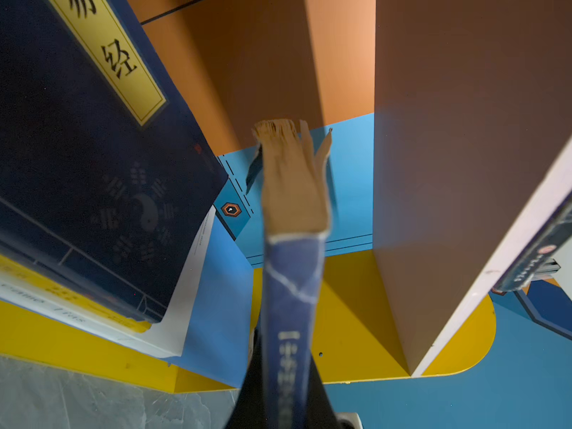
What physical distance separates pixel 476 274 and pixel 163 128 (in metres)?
0.216

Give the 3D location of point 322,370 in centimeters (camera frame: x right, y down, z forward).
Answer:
(5.6, 22.7, 37.8)

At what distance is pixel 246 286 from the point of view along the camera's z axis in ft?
1.520

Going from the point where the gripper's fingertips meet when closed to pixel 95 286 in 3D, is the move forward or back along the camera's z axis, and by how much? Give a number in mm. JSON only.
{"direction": "forward", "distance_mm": 33}

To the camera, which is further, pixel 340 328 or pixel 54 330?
pixel 340 328

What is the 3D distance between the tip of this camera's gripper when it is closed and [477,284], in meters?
0.117

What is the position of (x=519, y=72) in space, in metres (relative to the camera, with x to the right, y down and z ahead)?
(0.078, -0.044, 0.081)

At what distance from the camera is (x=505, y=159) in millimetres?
95

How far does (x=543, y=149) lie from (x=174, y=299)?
25.9 cm

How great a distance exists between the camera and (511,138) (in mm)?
90

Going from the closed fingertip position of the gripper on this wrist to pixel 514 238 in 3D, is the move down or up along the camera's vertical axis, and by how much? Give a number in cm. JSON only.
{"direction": "up", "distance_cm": 4.0}

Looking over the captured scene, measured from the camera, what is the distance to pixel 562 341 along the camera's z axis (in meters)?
0.634

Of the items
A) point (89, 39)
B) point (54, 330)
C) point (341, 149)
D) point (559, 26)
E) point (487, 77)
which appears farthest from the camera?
point (341, 149)

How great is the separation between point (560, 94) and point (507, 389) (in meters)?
0.835

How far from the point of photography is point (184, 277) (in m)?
0.246

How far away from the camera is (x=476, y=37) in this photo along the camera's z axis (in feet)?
0.320

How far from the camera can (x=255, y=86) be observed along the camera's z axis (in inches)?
14.37

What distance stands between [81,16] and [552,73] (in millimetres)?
198

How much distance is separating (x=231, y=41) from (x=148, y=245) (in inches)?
11.47

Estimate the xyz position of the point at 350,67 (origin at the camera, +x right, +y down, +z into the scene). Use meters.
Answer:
(0.094, -0.201, 0.350)

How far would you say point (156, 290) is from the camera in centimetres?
16.3

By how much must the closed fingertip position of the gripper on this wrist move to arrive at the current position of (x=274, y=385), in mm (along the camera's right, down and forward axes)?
(0, -12, -38)

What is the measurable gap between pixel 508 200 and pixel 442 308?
119mm

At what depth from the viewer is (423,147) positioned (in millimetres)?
166

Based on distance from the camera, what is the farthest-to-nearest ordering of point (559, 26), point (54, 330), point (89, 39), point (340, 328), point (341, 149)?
point (341, 149) > point (340, 328) > point (54, 330) > point (89, 39) > point (559, 26)

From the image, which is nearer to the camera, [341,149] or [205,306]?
[205,306]

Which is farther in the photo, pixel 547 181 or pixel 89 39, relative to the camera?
pixel 89 39
